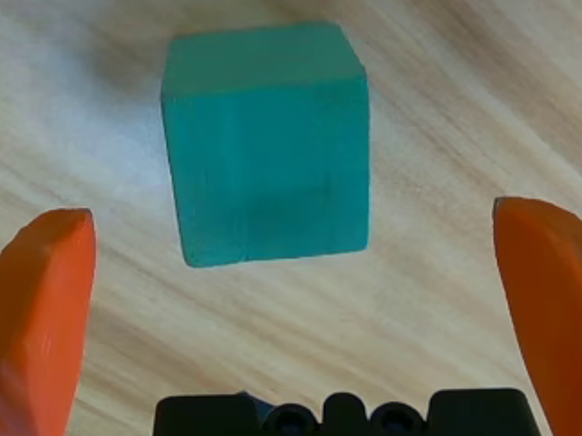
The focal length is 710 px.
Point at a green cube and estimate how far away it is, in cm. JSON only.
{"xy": [266, 104], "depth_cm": 13.8}
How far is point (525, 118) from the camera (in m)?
0.188
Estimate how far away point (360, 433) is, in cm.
7.7
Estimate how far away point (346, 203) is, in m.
0.149
